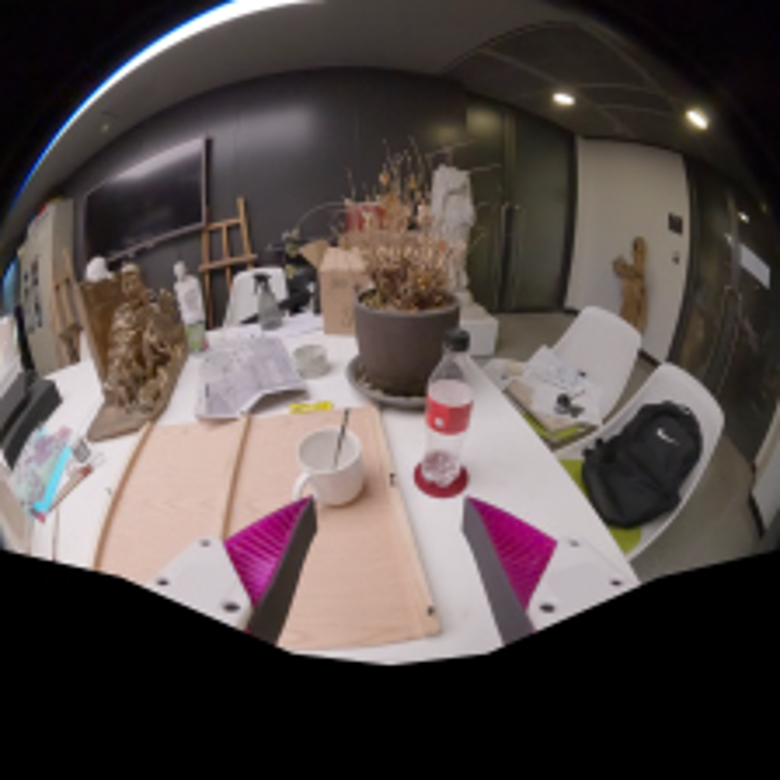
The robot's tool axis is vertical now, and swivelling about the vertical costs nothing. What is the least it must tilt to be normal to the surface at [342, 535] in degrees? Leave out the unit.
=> 1
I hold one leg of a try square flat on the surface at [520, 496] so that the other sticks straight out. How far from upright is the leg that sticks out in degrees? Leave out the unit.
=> 0
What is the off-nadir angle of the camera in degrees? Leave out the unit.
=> 56
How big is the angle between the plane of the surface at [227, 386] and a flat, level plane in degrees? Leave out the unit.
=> 2
